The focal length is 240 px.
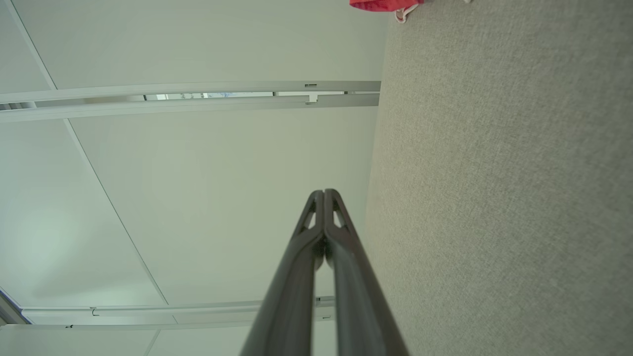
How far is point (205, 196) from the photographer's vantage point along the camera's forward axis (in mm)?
870

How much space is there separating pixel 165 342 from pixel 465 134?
1426 mm

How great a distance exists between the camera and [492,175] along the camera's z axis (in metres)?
0.17

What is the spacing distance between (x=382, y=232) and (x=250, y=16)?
2.044 feet

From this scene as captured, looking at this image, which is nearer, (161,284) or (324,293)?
(161,284)

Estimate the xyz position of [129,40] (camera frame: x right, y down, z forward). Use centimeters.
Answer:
(-49.9, -36.4, 63.4)

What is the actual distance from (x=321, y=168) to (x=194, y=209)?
487mm

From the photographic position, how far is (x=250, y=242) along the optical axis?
99.1 cm

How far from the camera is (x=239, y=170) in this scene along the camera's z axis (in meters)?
0.83

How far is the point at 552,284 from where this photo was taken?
5.35 inches

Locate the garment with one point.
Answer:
[383, 3]

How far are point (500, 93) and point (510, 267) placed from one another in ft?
0.39

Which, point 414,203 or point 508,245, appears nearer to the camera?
point 508,245

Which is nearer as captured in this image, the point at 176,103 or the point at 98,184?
the point at 176,103

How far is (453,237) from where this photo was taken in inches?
8.68

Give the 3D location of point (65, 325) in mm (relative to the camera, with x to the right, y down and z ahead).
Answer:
(-1229, 732, 1119)

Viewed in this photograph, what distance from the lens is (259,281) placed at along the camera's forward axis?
1110 mm

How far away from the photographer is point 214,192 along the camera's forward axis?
2.838ft
